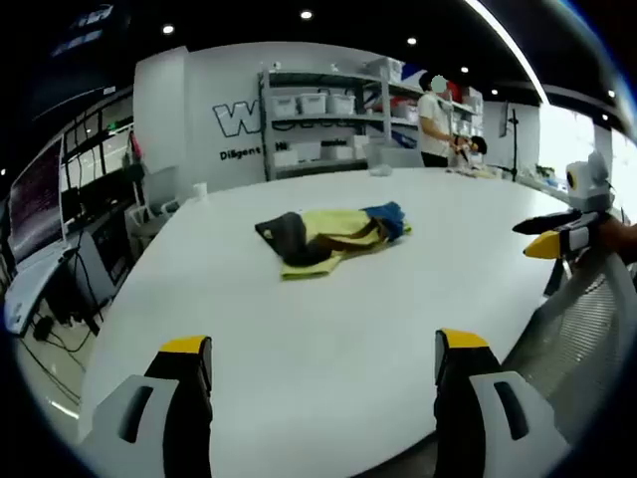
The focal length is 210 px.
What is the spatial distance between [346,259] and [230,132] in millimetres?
2637

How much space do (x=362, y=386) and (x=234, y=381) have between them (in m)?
0.13

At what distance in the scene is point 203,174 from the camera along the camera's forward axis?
90.17 inches

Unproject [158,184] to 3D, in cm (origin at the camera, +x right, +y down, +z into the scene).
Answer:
(-175.8, -57.9, 171.3)

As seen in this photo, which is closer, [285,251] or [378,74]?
[285,251]

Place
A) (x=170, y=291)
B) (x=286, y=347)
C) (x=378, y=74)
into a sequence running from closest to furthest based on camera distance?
1. (x=286, y=347)
2. (x=170, y=291)
3. (x=378, y=74)

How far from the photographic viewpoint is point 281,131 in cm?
252.6

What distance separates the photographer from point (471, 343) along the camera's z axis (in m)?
0.07

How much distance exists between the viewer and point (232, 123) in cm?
223.1

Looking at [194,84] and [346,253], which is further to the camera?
[194,84]

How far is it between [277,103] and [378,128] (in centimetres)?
179.7

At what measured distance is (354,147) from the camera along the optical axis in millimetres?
2465

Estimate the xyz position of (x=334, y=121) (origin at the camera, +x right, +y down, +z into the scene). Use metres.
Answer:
(0.177, -1.692, 2.740)

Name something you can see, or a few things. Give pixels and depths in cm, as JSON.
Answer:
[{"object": "garment", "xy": [333, 237], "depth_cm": 37.2}]

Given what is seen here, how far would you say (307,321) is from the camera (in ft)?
0.81

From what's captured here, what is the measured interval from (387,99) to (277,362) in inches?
115.31

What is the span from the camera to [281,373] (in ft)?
0.59

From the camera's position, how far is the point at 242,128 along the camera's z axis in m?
2.31
